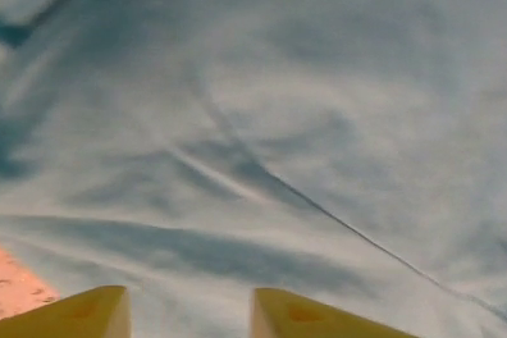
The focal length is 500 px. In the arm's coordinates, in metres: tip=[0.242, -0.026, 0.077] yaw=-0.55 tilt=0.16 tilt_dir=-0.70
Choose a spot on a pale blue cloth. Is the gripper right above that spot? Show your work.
Pale blue cloth: at (213, 60)
Going straight down, the gripper lands at: (155, 135)
Offset right in the picture ~ 0.017 m
Offset up in the picture ~ 0.023 m
Picture right, in the arm's axes = (cos(yaw), sin(yaw)) = (cos(-0.55), sin(-0.55)) = (0.853, -0.523)
Picture up, in the arm's axes = (-sin(yaw), cos(yaw)) = (0.523, 0.853)
Move = offset right * picture right + offset up * picture up = 0.017 * (0.853, -0.523) + 0.023 * (0.523, 0.853) = (0.027, 0.011) m
Target = tip + move = (0.242, -0.026) + (0.027, 0.011) = (0.269, -0.015) m
Length of the move = sqrt(0.027**2 + 0.011**2) = 0.029 m
Lined up (within 0.02 m)? 0.029 >= 0.02, so no
